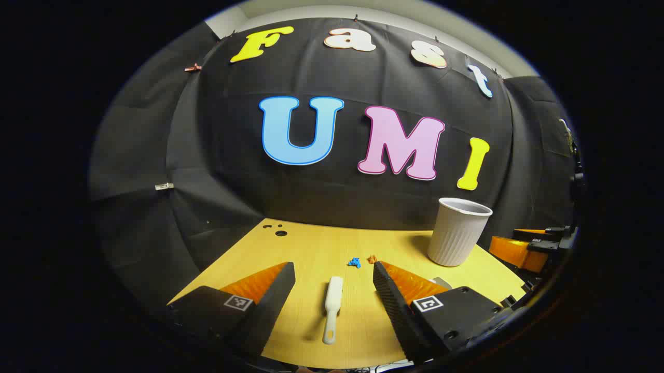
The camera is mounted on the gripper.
Operator: please estimate depth for the surface at <267, 256>
Robot: 48.7 centimetres
Operator: please estimate depth for the surface at <352, 182>
Robot: 65.5 centimetres
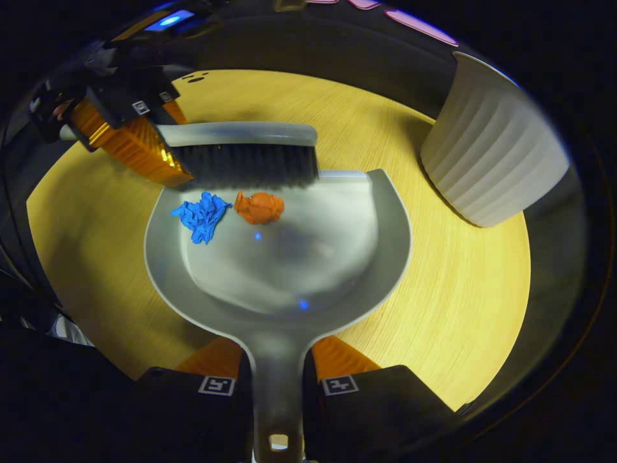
Operator: please estimate depth for the surface at <125, 177>
Robot: 19.8 centimetres
Operator: please estimate depth for the surface at <206, 258>
Robot: 15.5 centimetres
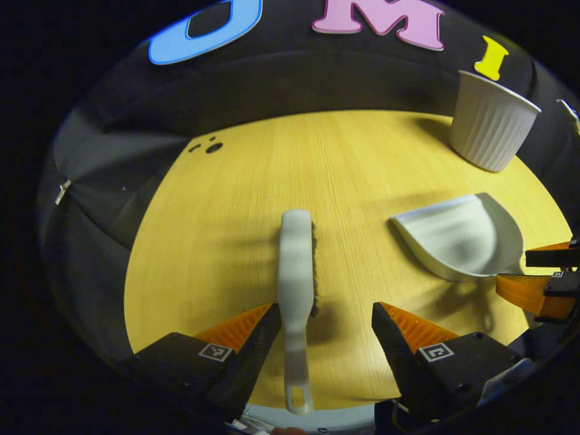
Operator: please estimate depth for the surface at <368, 300>
Robot: 18.8 centimetres
Operator: please estimate depth for the surface at <225, 238>
Robot: 28.6 centimetres
